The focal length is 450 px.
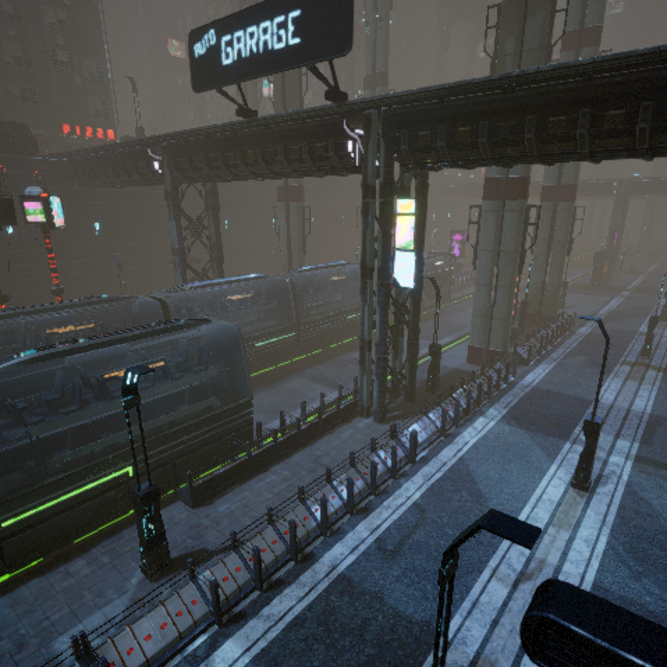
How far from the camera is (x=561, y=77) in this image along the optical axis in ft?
40.2

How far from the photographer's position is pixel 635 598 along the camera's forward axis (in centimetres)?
1020

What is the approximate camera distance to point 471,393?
19074 mm

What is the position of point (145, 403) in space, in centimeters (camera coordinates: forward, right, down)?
(1581, -668, 252)

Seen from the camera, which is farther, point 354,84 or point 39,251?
point 354,84

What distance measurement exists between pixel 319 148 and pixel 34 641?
16940 mm

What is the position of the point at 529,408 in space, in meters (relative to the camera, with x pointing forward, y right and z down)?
(20.23, 9.03, 3.51)

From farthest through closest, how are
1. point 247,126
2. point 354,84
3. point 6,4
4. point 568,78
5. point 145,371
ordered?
point 354,84 → point 6,4 → point 247,126 → point 568,78 → point 145,371

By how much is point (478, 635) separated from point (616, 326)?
3195 centimetres

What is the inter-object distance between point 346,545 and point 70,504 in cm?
748

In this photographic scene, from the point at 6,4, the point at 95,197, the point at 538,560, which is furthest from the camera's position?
the point at 6,4

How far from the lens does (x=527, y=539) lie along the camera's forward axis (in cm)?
437

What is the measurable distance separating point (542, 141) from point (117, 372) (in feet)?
44.4

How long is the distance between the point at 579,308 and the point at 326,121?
33304 mm

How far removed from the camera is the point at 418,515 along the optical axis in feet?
43.0

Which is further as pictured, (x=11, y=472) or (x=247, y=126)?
(x=247, y=126)

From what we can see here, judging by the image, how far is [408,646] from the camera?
9077 millimetres

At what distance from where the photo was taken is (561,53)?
95.9 ft

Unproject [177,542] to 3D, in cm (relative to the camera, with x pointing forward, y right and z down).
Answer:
(1211, -432, 581)

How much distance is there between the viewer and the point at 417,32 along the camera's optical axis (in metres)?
79.3

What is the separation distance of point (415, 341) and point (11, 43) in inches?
1677

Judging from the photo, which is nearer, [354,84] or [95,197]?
[95,197]

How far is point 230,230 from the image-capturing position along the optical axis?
1736 inches
